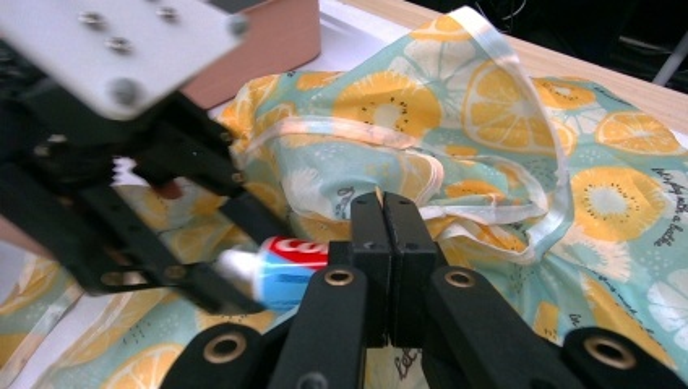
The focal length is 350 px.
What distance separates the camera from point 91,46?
93 millimetres

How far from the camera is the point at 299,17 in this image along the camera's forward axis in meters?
0.32

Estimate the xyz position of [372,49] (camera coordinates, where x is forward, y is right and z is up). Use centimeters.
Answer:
(35.8, 2.9, 14.8)

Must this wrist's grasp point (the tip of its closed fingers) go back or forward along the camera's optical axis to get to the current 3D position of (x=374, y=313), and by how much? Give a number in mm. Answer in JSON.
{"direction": "back", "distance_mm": 34}

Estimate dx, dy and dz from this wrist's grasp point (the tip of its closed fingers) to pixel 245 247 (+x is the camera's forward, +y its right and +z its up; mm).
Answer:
(100, -68, -25)

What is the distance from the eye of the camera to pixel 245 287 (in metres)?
0.17

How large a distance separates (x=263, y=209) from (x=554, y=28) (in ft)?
4.74

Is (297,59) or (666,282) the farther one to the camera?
(297,59)

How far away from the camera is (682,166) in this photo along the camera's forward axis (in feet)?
0.66

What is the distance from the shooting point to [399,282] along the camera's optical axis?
0.259 ft

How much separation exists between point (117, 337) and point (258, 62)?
0.779ft

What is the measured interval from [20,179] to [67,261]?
3.0 cm

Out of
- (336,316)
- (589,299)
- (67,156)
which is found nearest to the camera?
(336,316)

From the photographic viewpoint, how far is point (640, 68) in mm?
1274

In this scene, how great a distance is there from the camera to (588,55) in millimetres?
1197

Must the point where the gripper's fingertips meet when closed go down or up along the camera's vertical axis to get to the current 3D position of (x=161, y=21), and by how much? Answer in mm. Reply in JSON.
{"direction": "up", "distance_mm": 59}

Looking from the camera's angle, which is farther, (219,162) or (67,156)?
(219,162)

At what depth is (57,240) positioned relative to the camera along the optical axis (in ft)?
0.38

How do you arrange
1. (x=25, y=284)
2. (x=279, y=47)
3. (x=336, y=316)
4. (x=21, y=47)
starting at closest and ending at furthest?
(x=336, y=316)
(x=21, y=47)
(x=25, y=284)
(x=279, y=47)

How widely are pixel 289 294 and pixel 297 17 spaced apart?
0.26m

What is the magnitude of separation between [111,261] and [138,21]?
84mm

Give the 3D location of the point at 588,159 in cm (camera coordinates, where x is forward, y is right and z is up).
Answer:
(22.6, 15.8, 2.2)

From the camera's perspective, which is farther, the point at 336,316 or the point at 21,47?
the point at 21,47

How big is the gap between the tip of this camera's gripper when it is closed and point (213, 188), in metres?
0.10

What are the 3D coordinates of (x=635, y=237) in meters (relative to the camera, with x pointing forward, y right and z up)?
(0.188, 0.157, -0.023)

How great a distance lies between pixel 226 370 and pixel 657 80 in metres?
1.72

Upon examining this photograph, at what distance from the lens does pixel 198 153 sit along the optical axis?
16.5 cm
